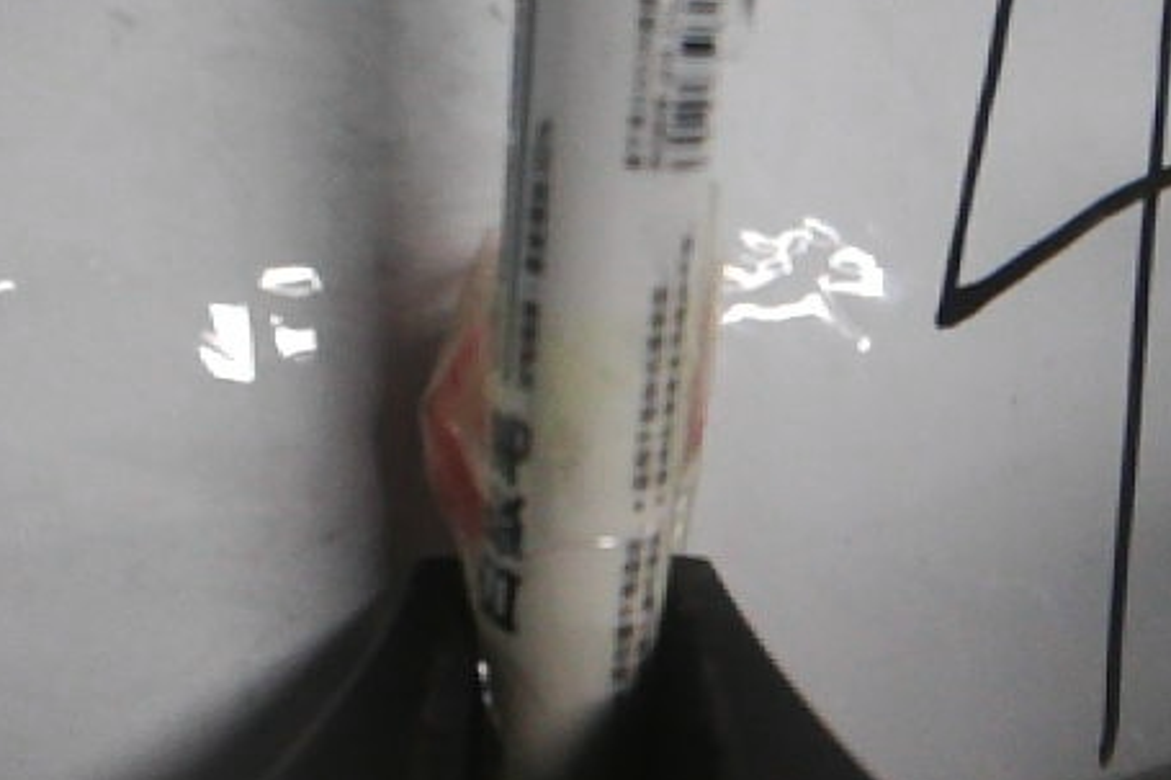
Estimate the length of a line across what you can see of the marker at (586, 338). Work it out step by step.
True span ~ 1.7 cm
Endpoints: (490, 330), (705, 348)
Apparent span = sqrt((705 - 490)**2 + (348 - 330)**2) = 216 px
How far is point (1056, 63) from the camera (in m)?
0.16
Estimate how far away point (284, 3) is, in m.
0.12
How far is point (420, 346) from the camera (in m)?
0.12
